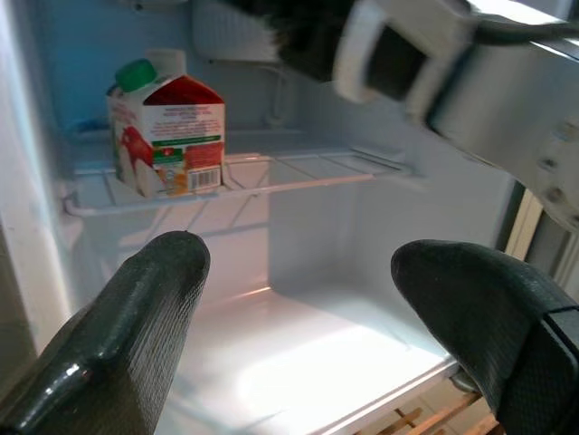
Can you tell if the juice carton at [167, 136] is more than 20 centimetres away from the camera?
Yep.

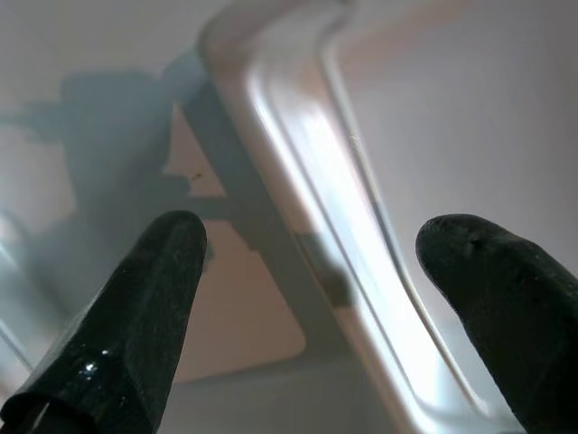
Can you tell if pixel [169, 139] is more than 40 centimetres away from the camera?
Nope.

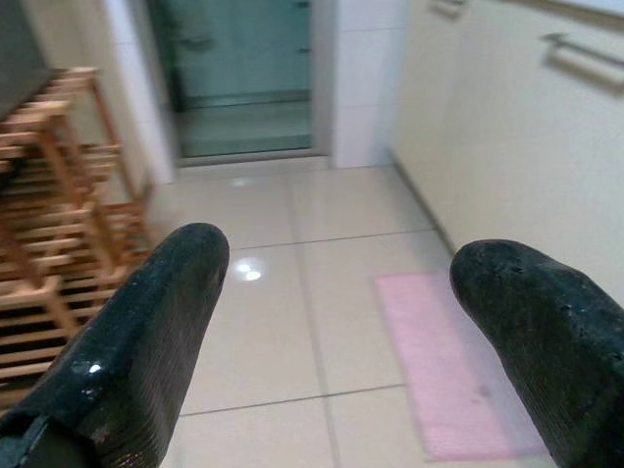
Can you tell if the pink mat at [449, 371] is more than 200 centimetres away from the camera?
Nope.

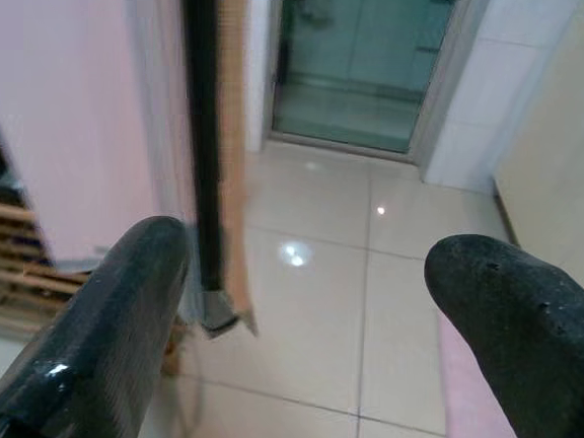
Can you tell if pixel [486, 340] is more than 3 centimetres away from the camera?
Yep.

